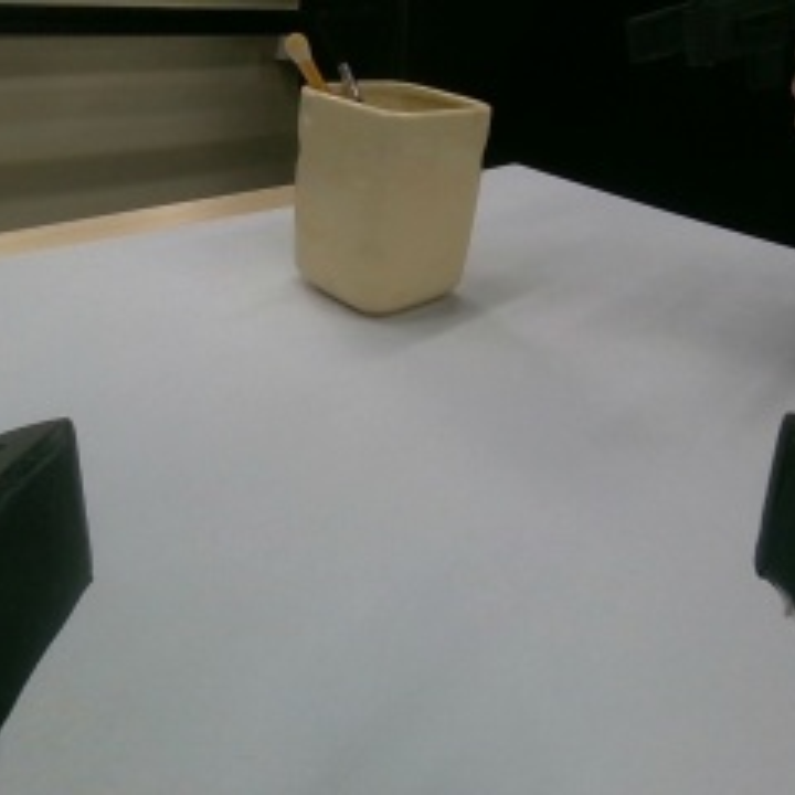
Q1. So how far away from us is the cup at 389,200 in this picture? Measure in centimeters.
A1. About 36.0 cm

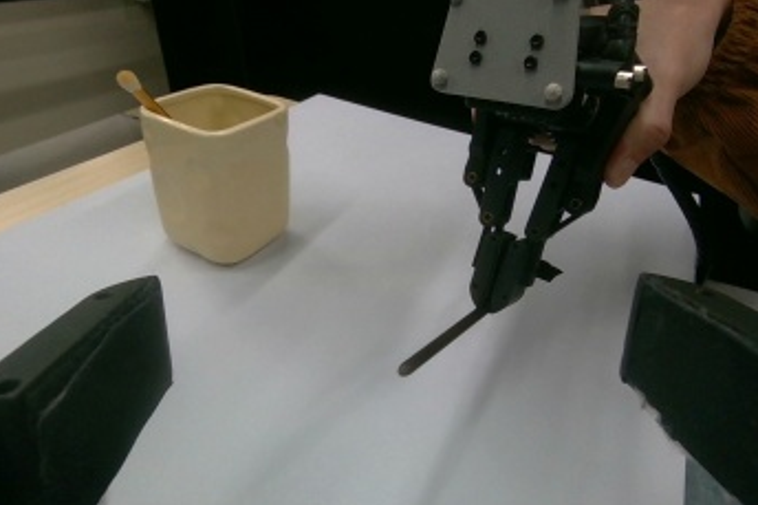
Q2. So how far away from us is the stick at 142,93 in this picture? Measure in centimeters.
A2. About 31.5 cm

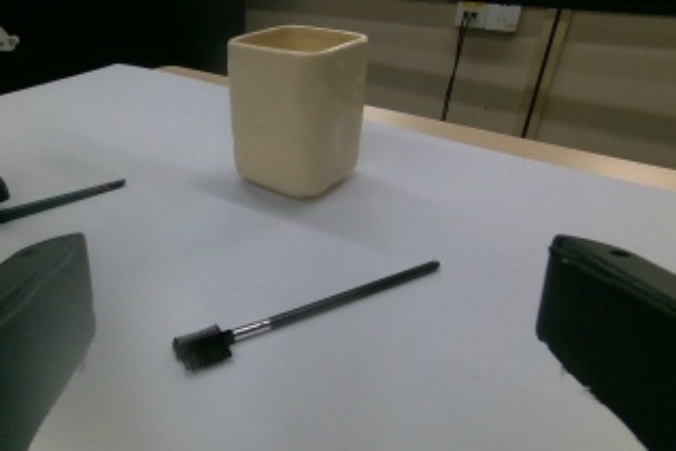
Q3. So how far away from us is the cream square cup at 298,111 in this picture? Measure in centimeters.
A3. About 30.6 cm

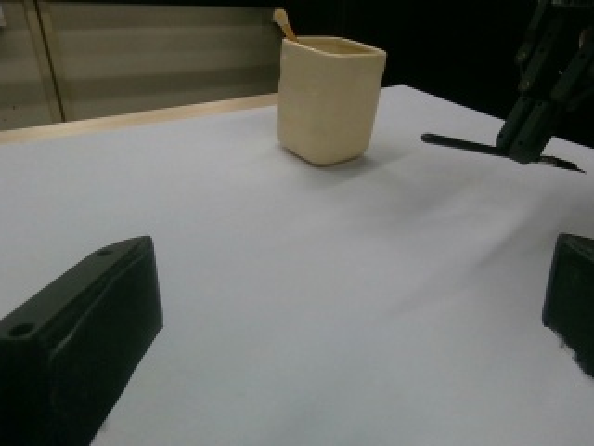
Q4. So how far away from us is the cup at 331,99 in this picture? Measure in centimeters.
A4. About 36.7 cm

